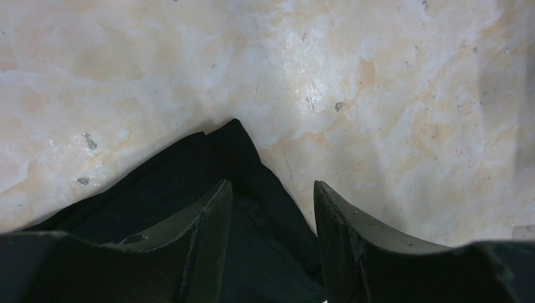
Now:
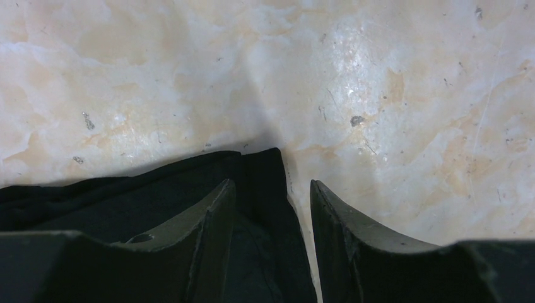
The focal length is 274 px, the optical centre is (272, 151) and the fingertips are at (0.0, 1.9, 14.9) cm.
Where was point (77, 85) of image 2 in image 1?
[75, 106]
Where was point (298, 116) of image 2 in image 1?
[290, 109]
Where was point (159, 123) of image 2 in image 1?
[163, 133]
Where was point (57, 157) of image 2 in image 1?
[60, 182]
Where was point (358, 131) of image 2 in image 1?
[342, 115]
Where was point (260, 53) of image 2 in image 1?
[251, 56]
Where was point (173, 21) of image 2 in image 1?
[166, 35]
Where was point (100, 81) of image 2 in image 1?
[99, 99]
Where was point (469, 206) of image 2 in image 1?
[437, 166]
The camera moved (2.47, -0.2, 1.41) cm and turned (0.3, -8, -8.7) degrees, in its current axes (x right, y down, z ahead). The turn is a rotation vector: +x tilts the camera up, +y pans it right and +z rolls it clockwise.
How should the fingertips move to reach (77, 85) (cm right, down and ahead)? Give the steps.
Match in image 1: (75, 106)
Lens distortion: small
Without the rotation = (75, 106) rotated by (-0.3, 8, 8.7) degrees = (136, 87)
Parallax in x = 136 - 77 = 59 px
Pixels from centre = 136 - 272 = -136 px
Depth = (focal length * move right - pixels from centre * move ahead) / parallax = (274 * 2.47 - (-136) * 1.41) / 59 = (676.78 - (-191.76)) / 59 = 868.54 / 59 = 14.7 cm
Right of the camera: about -10.6 cm
Down from the camera: about -3.6 cm
From the fingertips = (right, down, depth) - fingertips = (-10.6, -3.6, 14.7) - (0.0, 1.9, 14.9) = (-10.6, -5.5, -0.2) cm
Between the fingers? no
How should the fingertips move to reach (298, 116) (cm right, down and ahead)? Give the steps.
Match in image 1: (290, 109)
Lens distortion: small
Without the rotation = (290, 109) rotated by (-0.3, 8, 8.7) degrees = (335, 116)
Parallax in x = 335 - 298 = 37 px
Pixels from centre = 335 - 272 = 63 px
Depth = (focal length * move right - pixels from centre * move ahead) / parallax = (274 * 2.47 - 63 * 1.41) / 37 = (676.78 - 88.83) / 37 = 587.95 / 37 = 15.9 cm
Right of the camera = (x - centre x) * depth / focal length = (298 - 272) * 15.9 / 274 = 1.5 cm
Down from the camera = (y - centre y) * depth / focal length = (116 - 151) * 15.9 / 274 = -2.0 cm
From the fingertips = (right, down, depth) - fingertips = (1.5, -2.0, 15.9) - (0.0, 1.9, 14.9) = (1.5, -3.9, 1.0) cm
Between the fingers? no
